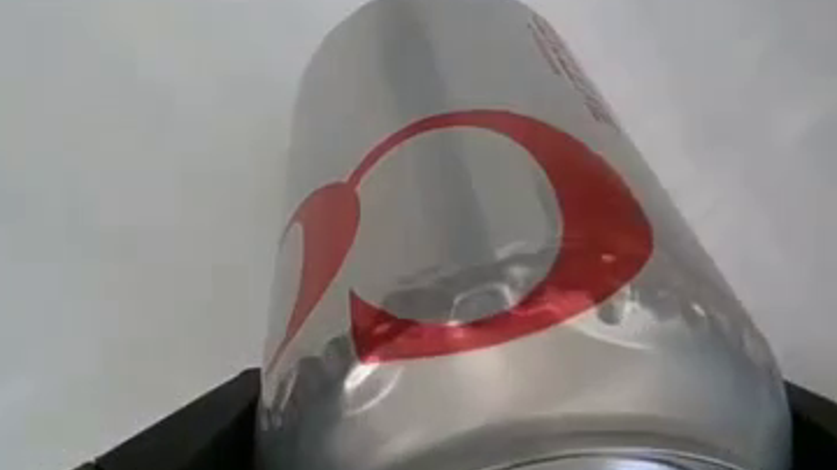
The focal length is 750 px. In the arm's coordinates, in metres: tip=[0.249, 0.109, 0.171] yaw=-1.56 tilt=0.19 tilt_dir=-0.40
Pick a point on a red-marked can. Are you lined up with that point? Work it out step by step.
Red-marked can: pixel (503, 412)
Where the gripper would land: (515, 401)
Error right in the picture ≈ -0.008 m
Error up in the picture ≈ 0.013 m
Picture right, in the arm's axes = (cos(yaw), sin(yaw)) = (cos(-1.56), sin(-1.56)) = (0.011, -1.000)
Picture up, in the arm's axes = (-sin(yaw), cos(yaw)) = (1.000, 0.011)
Move = error right * picture right + error up * picture up = -0.008 * (0.011, -1.000) + 0.013 * (1.000, 0.011) = (0.013, 0.008) m
Goal = tip + move = (0.249, 0.109) + (0.013, 0.008) = (0.262, 0.117) m
Distance to move = sqrt(0.013^2 + 0.008^2) = 0.015 m
Lined up (within 0.02 m)? 0.015 < 0.02, so yes
